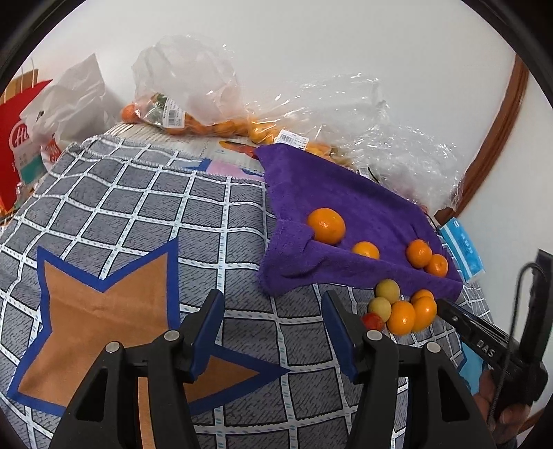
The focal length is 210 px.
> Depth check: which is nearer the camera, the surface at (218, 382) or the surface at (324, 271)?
The surface at (218, 382) is the nearer one.
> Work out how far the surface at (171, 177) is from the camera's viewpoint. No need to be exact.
Roughly 21 cm.
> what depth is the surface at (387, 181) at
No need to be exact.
It's about 38 cm away.
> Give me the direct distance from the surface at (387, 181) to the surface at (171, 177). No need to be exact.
Close to 39 cm.
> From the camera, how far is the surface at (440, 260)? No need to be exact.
Around 25 cm.
